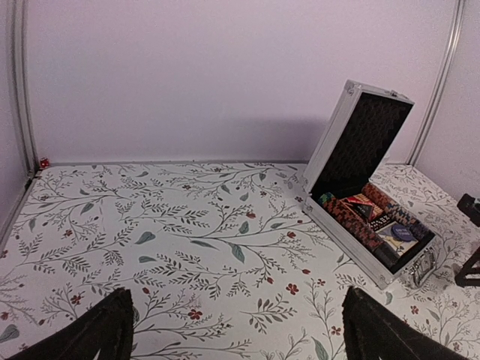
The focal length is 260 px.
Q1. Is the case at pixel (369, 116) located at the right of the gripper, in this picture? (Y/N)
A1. Y

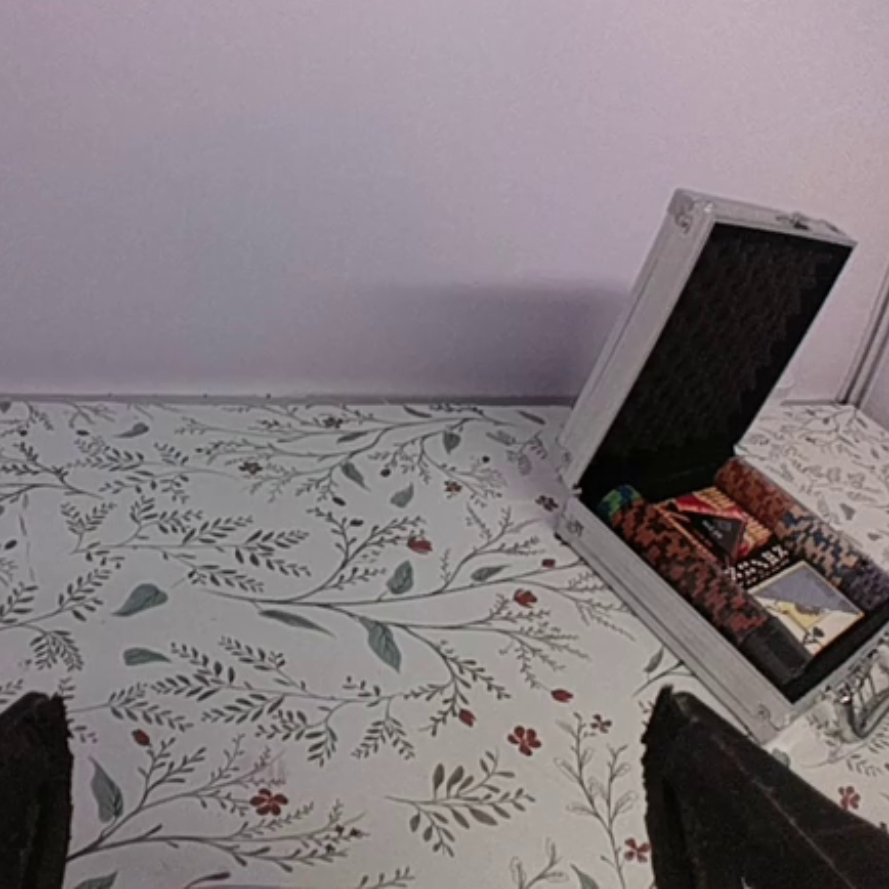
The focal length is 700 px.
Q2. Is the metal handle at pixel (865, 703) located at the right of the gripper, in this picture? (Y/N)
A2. Y

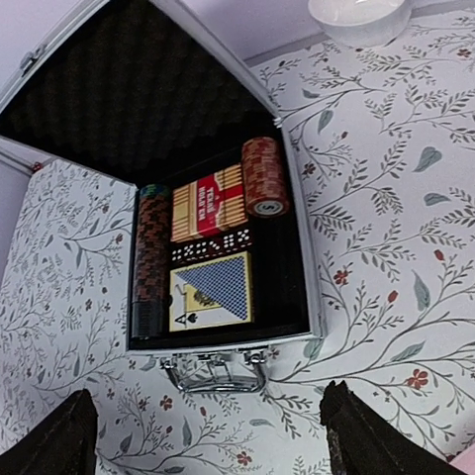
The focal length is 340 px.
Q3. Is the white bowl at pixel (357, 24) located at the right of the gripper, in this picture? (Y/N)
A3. Y

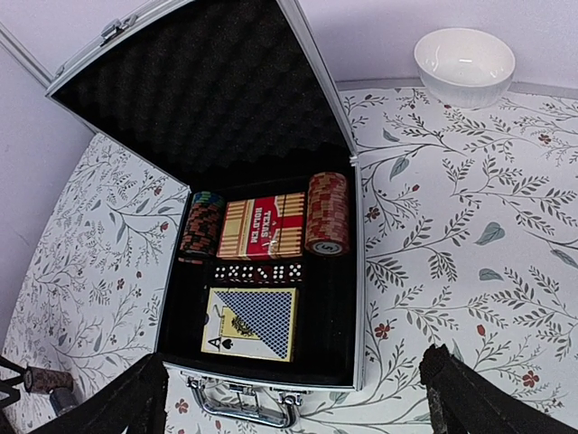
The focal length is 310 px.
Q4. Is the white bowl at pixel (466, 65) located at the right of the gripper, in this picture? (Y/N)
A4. Y

